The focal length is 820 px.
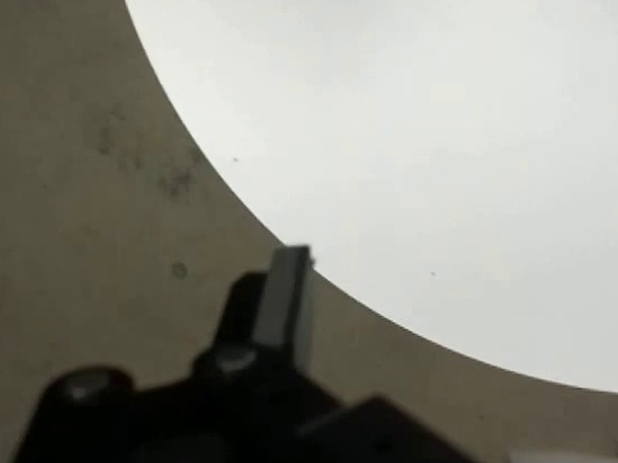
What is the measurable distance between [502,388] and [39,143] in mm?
1068

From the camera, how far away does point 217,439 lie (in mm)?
114

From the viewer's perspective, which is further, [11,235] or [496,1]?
[11,235]

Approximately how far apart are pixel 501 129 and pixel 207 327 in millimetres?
1233

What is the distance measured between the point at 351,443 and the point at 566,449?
1731 mm

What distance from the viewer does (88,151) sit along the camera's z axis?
1680 mm

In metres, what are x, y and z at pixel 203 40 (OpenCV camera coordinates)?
(-0.090, -0.165, 0.707)

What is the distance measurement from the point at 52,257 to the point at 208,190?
416 millimetres

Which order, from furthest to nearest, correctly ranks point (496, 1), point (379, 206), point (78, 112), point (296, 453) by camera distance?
point (78, 112) → point (379, 206) → point (496, 1) → point (296, 453)

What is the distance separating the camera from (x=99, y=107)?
1.628 metres

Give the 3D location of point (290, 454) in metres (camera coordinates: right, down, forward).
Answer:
(-0.002, 0.026, 0.098)

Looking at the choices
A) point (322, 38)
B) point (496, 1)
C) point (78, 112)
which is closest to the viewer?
point (496, 1)

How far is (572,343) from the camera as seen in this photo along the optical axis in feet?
2.443

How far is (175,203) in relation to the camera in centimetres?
168.3

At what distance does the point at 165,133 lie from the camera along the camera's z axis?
1615mm

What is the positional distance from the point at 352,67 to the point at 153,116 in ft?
3.237

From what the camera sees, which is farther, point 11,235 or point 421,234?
point 11,235

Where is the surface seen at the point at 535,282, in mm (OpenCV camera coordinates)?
(205, 46, 728)

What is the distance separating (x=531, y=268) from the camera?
72.2 cm

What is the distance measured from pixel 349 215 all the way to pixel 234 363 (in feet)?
2.082

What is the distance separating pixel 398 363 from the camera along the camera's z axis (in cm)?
171.3

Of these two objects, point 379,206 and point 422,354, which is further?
point 422,354

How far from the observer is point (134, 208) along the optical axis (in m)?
1.715
